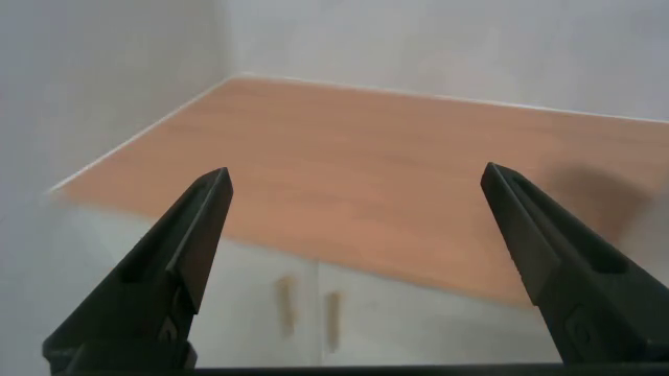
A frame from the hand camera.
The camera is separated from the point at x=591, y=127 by 749 mm.
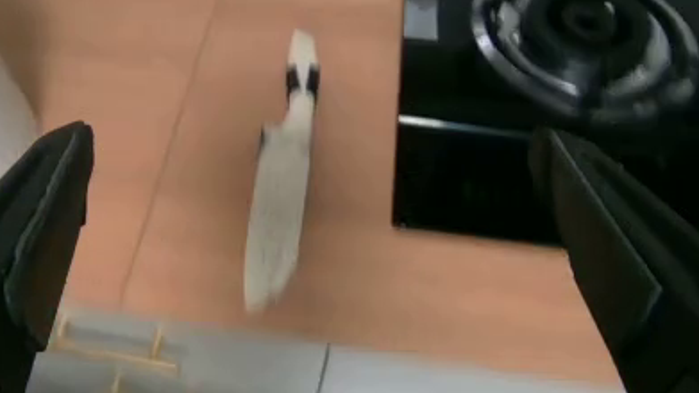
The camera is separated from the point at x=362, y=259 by 445 mm.
